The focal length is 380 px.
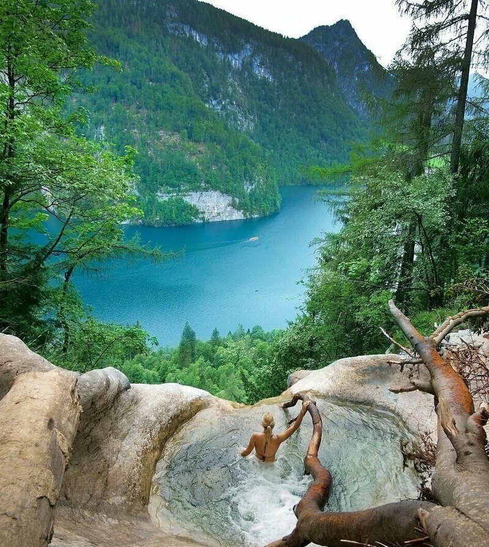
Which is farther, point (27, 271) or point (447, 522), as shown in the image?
point (27, 271)

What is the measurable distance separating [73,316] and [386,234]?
8.56 metres

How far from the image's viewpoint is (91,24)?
957 centimetres

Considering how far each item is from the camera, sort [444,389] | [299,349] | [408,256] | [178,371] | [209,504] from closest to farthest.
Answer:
[444,389] → [209,504] → [408,256] → [299,349] → [178,371]

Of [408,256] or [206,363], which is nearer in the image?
[408,256]

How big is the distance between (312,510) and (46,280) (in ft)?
26.3

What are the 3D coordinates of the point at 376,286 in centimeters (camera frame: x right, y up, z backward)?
(344, -33, -976)

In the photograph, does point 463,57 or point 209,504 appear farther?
point 463,57

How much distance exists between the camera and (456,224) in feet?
32.0

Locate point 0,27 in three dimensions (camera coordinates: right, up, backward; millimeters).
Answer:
(-4957, 4994, -7621)

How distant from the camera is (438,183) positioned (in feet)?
29.8

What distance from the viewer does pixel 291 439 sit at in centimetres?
598

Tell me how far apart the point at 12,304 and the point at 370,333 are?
9515mm

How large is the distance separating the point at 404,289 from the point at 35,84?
35.2ft

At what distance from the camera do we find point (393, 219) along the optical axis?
953 cm

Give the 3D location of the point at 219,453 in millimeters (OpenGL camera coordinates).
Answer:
(-375, -2714, -5680)

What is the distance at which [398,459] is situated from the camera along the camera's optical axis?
531 cm

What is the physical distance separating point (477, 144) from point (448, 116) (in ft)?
4.59

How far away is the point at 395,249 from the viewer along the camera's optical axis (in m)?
10.9

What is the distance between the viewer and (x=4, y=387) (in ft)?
15.7

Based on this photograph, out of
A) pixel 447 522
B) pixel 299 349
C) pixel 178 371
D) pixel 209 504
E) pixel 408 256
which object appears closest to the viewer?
pixel 447 522

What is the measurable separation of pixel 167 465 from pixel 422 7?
12196 millimetres

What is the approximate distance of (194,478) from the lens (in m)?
5.18
